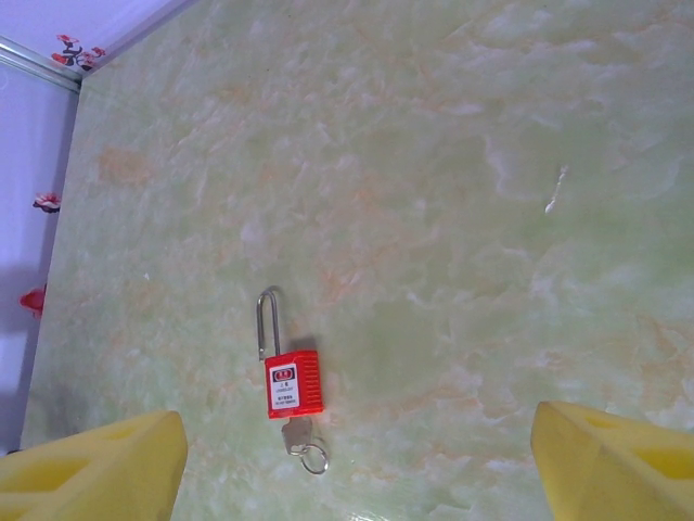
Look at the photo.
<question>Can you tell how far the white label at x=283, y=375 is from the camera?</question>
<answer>Depth: 12.2 in.</answer>
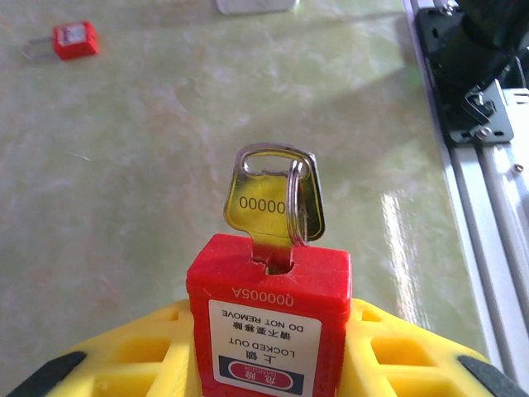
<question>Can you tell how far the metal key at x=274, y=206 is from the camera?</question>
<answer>Depth: 3.0 in.</answer>
